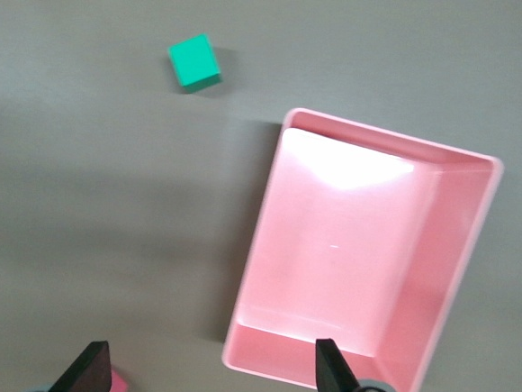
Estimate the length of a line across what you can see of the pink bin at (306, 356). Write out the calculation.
Real span ≈ 26.1 cm
Edge pixels: (254, 234), (457, 288)
Apparent span = √((457 − 254)² + (288 − 234)²) = 210 px
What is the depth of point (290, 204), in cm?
49.3
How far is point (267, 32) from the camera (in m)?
0.456
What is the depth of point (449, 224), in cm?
44.1
